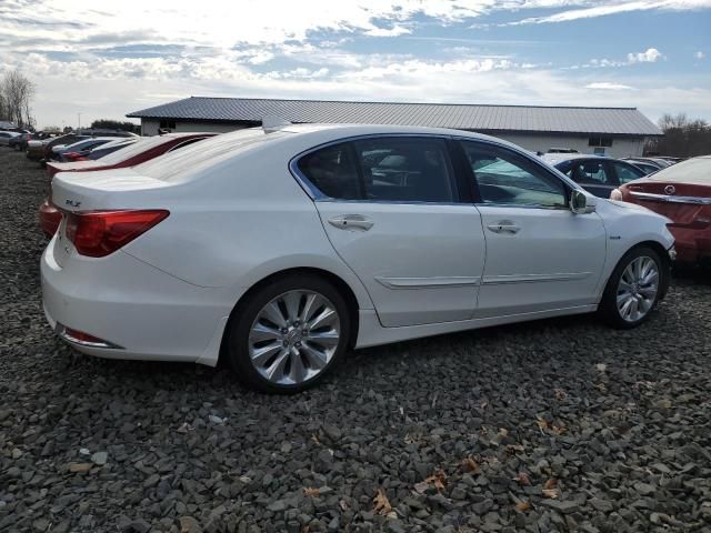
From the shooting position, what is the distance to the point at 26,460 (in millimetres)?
2801

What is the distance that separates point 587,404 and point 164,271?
98.4 inches

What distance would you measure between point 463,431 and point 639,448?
884 millimetres

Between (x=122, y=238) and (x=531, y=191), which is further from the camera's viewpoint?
(x=531, y=191)

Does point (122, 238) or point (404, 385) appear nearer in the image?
point (122, 238)

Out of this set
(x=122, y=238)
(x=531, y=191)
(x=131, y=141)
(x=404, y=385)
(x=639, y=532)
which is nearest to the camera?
(x=639, y=532)

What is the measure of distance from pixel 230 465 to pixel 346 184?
1693 millimetres

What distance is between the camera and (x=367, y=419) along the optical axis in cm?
332

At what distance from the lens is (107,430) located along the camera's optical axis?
10.1ft

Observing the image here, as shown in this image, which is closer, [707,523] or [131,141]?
[707,523]

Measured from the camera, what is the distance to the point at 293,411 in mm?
3348

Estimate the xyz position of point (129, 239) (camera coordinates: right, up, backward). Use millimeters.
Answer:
(-1115, 134, -3027)

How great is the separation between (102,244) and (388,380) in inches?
72.3

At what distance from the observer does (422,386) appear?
3.73 m

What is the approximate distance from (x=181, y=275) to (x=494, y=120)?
53.0 metres

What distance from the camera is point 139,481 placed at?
2699mm

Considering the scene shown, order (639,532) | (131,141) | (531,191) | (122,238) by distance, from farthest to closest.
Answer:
(131,141) > (531,191) > (122,238) > (639,532)

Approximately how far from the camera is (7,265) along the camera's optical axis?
253 inches

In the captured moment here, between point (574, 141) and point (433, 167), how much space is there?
49.9 meters

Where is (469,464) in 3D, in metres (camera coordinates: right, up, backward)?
(0.54, -0.94, -2.90)

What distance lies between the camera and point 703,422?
11.2 feet

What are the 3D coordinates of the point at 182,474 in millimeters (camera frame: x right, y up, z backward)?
(-775, -934, -2754)

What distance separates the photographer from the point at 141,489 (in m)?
2.64
